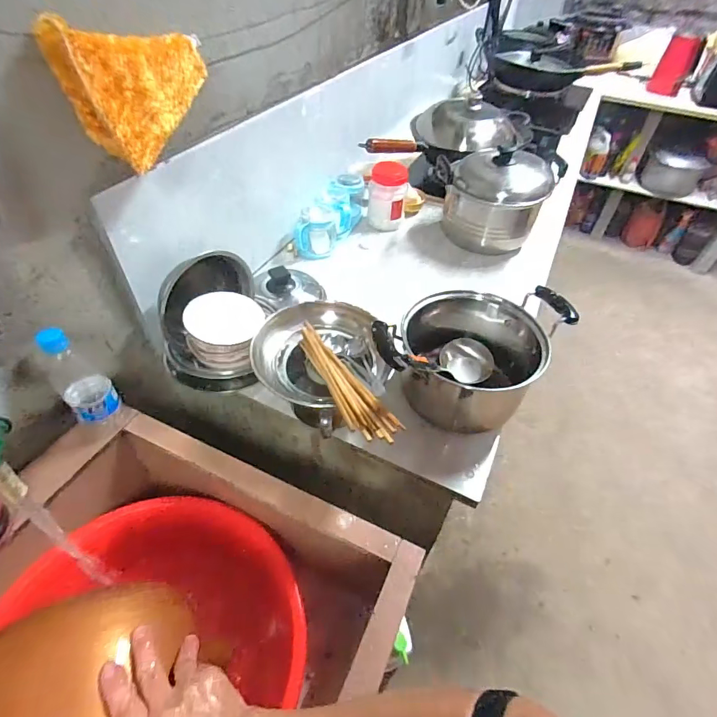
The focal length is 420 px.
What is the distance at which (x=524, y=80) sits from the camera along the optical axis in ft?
6.17

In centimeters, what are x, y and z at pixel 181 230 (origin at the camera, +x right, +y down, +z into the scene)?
(-30.9, -22.3, 74.1)

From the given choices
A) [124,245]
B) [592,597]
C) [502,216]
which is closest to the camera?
[124,245]

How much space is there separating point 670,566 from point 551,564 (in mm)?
369

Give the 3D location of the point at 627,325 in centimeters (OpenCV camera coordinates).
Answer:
(143.4, -17.6, 226.8)

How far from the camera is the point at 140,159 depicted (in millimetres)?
562

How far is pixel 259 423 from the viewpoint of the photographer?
31.19 inches

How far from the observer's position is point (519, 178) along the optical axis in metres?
1.01

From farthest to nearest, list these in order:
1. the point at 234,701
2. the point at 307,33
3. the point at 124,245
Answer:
the point at 307,33 → the point at 124,245 → the point at 234,701

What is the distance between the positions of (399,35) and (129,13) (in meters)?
0.99

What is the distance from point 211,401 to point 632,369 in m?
2.05

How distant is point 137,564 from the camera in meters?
0.64

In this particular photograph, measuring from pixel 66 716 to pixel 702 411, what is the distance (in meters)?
2.28

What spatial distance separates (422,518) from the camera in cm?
74.1

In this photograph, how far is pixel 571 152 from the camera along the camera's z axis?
64.98 inches

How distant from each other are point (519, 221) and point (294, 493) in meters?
0.83

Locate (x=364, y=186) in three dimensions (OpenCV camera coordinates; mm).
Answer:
(15, -457, 1126)

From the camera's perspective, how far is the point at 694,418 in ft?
6.02

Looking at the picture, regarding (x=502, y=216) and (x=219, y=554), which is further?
(x=502, y=216)

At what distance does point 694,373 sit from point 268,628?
2.13 meters

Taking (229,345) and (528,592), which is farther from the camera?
(528,592)

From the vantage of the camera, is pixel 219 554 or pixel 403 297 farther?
pixel 403 297

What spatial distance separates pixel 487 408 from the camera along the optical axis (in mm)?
687
